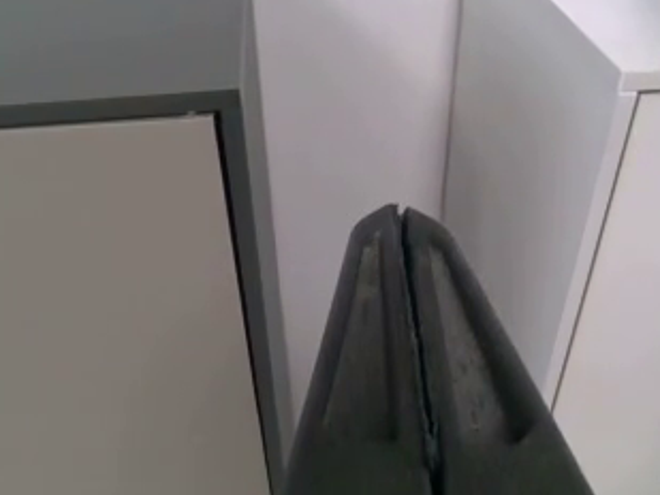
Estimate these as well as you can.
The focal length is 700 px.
what's the real distance pixel (142,493) to pixel (357,208)
Roughly is fine. 12 in.
For this image, determine the depth of pixel (227,278). Roughly is fine. 13 in.
Give me the difference in range between pixel (419,105) and pixel (152,58), the first being farther. Roughly is fine. 10 in.
How far off is pixel (142,493) from whoever took this picture? Roughly is fine. 17 in.
